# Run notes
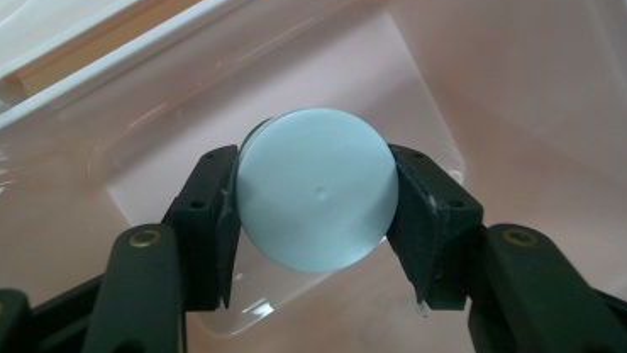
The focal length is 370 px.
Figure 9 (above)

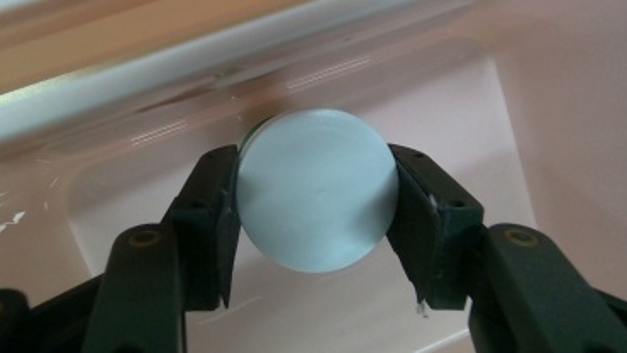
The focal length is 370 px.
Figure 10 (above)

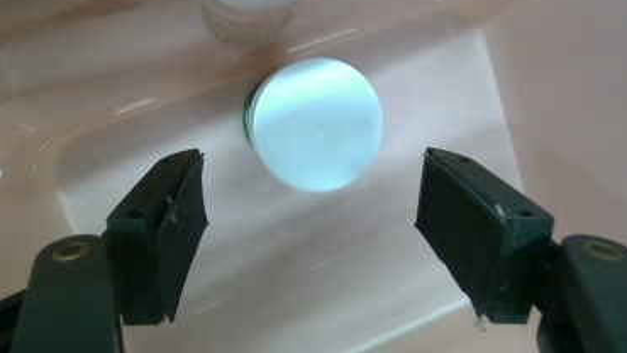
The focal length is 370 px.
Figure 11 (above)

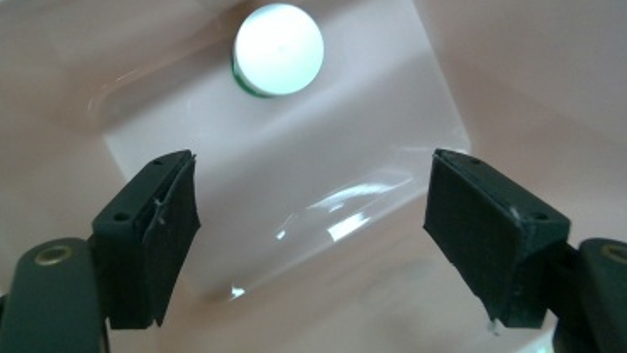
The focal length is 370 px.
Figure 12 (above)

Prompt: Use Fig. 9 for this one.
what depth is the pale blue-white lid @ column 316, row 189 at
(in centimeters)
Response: It's about 9.0 cm away.

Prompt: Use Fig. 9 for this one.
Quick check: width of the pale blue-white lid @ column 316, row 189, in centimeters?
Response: That'd be about 3.9 cm.

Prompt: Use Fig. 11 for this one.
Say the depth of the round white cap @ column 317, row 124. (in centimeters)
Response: Estimated at 10.9 cm.

